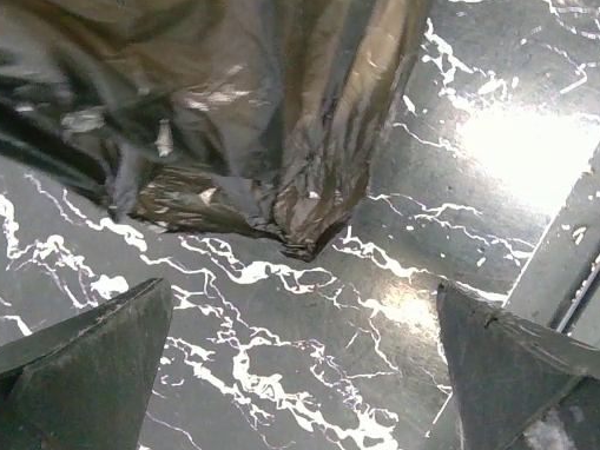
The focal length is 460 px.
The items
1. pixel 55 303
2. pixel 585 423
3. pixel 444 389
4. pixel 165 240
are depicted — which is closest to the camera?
pixel 585 423

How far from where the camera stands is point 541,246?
30.8cm

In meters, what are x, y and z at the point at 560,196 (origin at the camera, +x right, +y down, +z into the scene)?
(0.174, -0.019, 0.302)

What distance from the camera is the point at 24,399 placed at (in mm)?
75

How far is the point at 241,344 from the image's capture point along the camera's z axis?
14.99 inches

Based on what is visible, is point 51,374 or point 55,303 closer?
point 51,374

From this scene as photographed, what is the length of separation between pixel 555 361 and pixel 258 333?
313mm

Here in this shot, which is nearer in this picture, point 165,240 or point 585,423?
point 585,423

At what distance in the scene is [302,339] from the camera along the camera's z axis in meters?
0.364

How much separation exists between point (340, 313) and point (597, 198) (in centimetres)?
19.4

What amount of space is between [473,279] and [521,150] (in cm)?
9.5

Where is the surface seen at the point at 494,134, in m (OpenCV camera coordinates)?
(0.134, -0.062, 0.313)

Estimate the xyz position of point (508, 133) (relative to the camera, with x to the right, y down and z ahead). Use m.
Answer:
(0.142, -0.062, 0.310)

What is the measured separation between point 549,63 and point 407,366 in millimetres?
233

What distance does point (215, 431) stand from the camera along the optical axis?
39.2cm

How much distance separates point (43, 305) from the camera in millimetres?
446

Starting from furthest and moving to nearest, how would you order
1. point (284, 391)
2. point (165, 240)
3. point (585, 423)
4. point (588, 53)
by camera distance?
point (165, 240), point (284, 391), point (588, 53), point (585, 423)

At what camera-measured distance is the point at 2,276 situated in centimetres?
46.0

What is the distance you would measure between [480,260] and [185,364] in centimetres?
25.8

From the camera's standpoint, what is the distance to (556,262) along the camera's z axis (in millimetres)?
306

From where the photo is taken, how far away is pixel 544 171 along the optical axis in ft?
0.999

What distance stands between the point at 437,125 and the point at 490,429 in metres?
0.254

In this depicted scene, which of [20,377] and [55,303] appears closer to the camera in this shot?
[20,377]
